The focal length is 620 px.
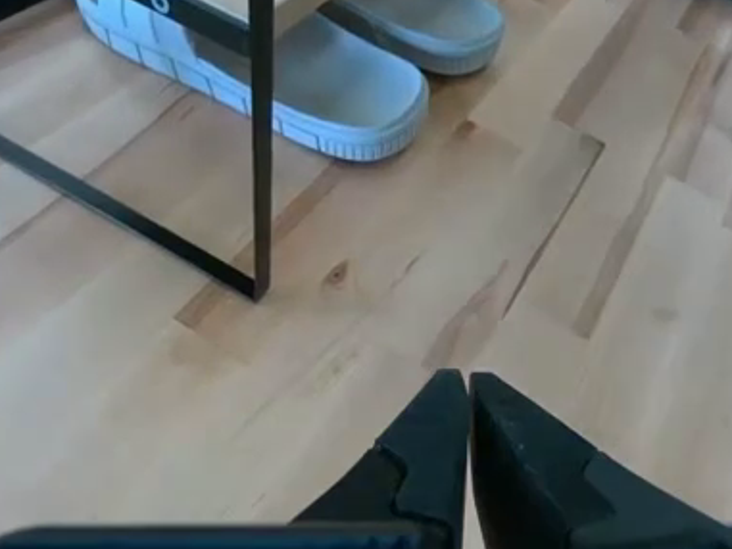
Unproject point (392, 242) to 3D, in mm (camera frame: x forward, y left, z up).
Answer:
(343, -15, 17)

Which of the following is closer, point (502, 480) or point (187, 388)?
point (502, 480)

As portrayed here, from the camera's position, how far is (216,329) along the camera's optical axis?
0.987 ft

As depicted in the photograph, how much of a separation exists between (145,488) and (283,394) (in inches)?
2.67

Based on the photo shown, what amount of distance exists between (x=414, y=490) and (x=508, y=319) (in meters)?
0.268

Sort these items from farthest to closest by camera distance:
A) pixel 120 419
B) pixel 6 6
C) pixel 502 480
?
pixel 6 6, pixel 120 419, pixel 502 480

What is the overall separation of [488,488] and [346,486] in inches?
1.10

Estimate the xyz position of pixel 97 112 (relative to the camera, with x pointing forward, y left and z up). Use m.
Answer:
(0.377, 0.157, 0.095)

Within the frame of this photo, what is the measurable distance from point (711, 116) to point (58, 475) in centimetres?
47.3

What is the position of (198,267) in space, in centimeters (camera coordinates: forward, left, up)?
(31.9, 8.3, 0.3)

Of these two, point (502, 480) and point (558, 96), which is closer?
point (502, 480)

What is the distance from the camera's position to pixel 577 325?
325 millimetres

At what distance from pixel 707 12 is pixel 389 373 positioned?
1.562ft

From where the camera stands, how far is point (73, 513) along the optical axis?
0.249m

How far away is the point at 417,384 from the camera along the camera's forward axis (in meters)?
0.295

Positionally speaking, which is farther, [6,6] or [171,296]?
[6,6]

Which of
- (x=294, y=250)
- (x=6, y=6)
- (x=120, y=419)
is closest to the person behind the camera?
(x=120, y=419)

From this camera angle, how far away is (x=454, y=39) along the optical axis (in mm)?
409

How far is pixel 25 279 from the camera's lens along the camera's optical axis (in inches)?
12.09

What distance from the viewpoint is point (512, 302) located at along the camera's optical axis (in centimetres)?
32.9

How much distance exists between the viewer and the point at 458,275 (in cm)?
33.5

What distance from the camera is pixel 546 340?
0.317 m

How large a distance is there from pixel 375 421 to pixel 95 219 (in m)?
0.179
